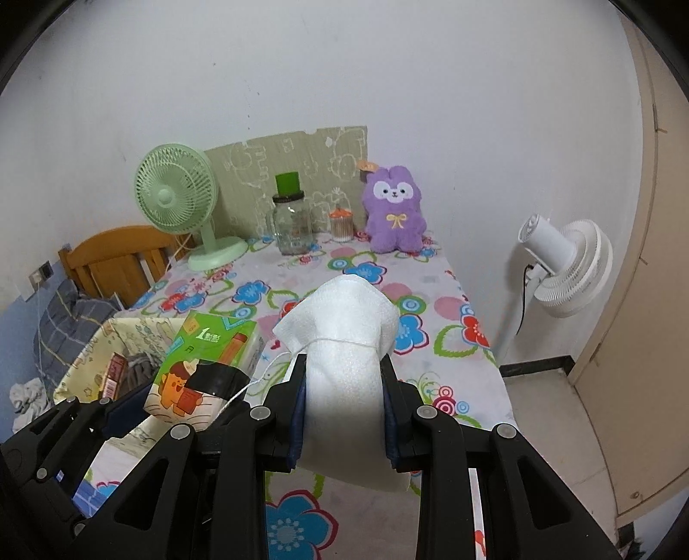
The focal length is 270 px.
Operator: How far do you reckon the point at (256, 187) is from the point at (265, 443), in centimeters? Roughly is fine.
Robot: Roughly 71 cm in a straight line.
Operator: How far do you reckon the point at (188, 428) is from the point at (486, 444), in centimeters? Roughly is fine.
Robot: Roughly 9 cm in a straight line.
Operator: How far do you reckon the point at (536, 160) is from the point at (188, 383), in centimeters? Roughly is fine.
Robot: Roughly 87 cm in a straight line.
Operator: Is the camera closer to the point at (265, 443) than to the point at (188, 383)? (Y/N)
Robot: Y
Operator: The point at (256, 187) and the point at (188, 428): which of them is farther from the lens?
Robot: The more distant is the point at (256, 187).
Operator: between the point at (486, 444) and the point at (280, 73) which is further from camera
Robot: Probably the point at (280, 73).
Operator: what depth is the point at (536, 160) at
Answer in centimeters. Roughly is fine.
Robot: 53 cm from the camera.
